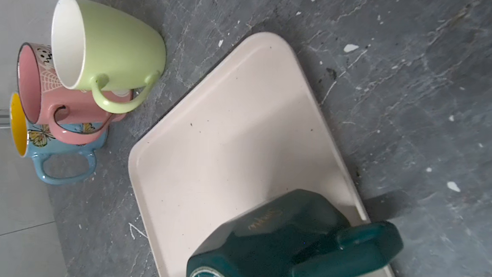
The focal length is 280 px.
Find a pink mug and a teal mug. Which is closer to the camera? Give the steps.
Pink mug: at (53, 105), depth ≈ 31.7 cm
Teal mug: at (36, 144), depth ≈ 37.9 cm
Compare the depths: 31.7 < 37.9
Closer: pink mug
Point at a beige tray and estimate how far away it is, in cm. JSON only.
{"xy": [242, 144], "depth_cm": 27.1}
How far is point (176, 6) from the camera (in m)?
0.315
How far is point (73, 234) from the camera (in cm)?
61.5
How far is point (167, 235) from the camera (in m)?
0.372
